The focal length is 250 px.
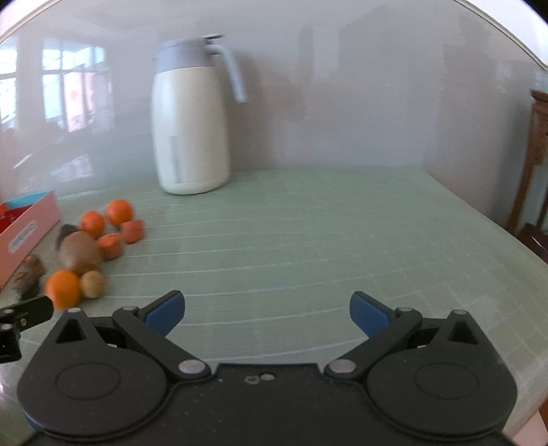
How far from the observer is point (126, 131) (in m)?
0.454

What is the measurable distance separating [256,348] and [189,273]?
0.350 feet

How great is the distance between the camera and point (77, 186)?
492 millimetres

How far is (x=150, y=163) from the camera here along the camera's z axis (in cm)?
49.5

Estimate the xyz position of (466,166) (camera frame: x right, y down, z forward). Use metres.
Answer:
(0.575, -0.197, 0.559)

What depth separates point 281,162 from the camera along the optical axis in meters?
0.523

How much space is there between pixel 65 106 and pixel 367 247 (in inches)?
26.13

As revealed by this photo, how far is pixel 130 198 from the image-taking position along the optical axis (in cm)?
41.2

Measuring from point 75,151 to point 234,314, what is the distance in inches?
21.93

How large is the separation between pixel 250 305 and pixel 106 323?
0.139 m

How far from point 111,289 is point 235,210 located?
0.197 m

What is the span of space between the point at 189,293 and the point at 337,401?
191 mm

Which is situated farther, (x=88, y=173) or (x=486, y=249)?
(x=88, y=173)

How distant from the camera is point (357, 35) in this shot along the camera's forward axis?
15.54 inches

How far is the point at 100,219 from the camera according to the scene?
0.950ft

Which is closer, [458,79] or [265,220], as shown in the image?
[265,220]

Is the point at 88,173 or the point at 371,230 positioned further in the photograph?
the point at 88,173

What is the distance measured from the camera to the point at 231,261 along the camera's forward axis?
0.255 m

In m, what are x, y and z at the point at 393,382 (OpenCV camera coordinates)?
(0.029, 0.034, 0.048)

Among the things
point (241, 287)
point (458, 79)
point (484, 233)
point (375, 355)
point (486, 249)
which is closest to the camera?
point (375, 355)

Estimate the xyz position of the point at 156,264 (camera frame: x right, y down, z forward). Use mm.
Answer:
(-118, 32, 252)

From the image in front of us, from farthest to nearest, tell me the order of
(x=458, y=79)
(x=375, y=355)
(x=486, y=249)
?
(x=458, y=79) → (x=486, y=249) → (x=375, y=355)

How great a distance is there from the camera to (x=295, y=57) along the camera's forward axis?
1.372ft
